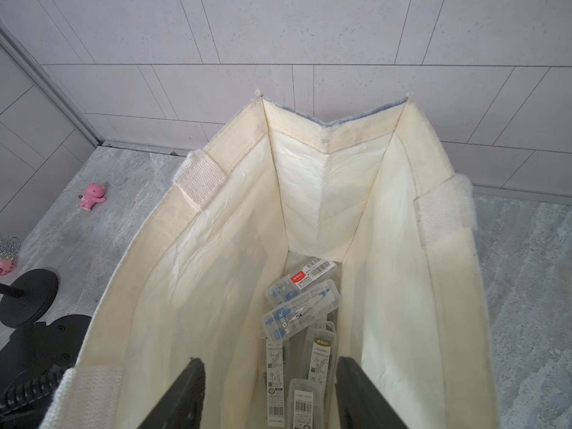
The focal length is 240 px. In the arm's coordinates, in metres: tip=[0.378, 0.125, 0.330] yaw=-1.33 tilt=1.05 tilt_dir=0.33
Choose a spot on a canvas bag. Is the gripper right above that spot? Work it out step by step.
Canvas bag: at (348, 191)
Going straight down, the gripper lands at: (305, 390)
Offset right in the image ≈ 0.067 m
Offset up in the image ≈ 0.173 m
Image right, in the arm's axes = (cos(yaw), sin(yaw)) = (cos(-1.33), sin(-1.33)) = (0.238, -0.971)
Image up, in the arm's axes = (-sin(yaw), cos(yaw)) = (0.971, 0.238)
Move = offset right × image right + offset up × image up = 0.067 × (0.238, -0.971) + 0.173 × (0.971, 0.238) = (0.184, -0.024) m
Goal = tip + move = (0.378, 0.125) + (0.184, -0.024) = (0.562, 0.101) m
Length of the move = √(0.184² + (-0.024)²) = 0.186 m
Lined up (within 0.02 m)? 0.186 ≥ 0.02, so no
